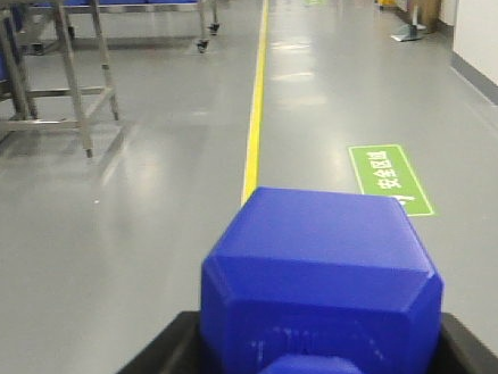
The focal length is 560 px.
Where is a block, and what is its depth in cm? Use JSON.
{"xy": [318, 266], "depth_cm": 11.0}
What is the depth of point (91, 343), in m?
1.604
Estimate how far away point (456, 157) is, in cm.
273.1
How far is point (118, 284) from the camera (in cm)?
185.4
